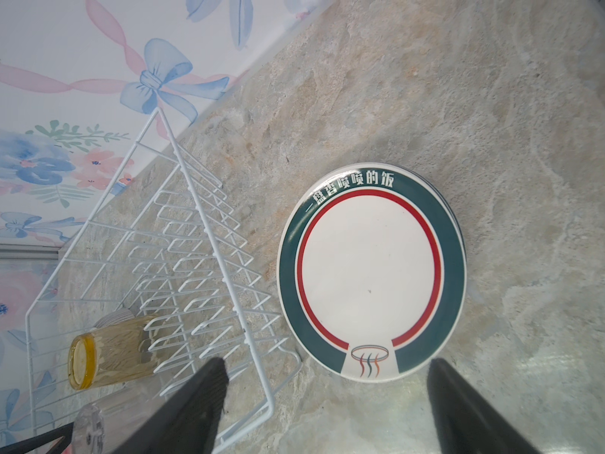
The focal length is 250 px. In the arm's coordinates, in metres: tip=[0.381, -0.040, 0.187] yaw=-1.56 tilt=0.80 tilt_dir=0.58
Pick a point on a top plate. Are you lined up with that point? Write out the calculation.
Top plate: pixel (372, 267)
Spot straight below the gripper: (405, 317)
Gap right in the picture ≈ -0.033 m
Gap up in the picture ≈ 0.041 m
Picture right, in the arm's axes = (cos(yaw), sin(yaw)) = (cos(-1.56), sin(-1.56)) = (0.011, -1.000)
Picture up, in the arm's axes = (-sin(yaw), cos(yaw)) = (1.000, 0.011)
Move = gap right * picture right + gap up * picture up = -0.033 * (0.011, -1.000) + 0.041 * (1.000, 0.011) = (0.041, 0.033) m
Goal = tip + move = (0.381, -0.040) + (0.041, 0.033) = (0.422, -0.007) m
Length of the move = sqrt(0.041^2 + 0.033^2) = 0.053 m
Lined up (within 0.02 m)? 0.053 >= 0.02, so no
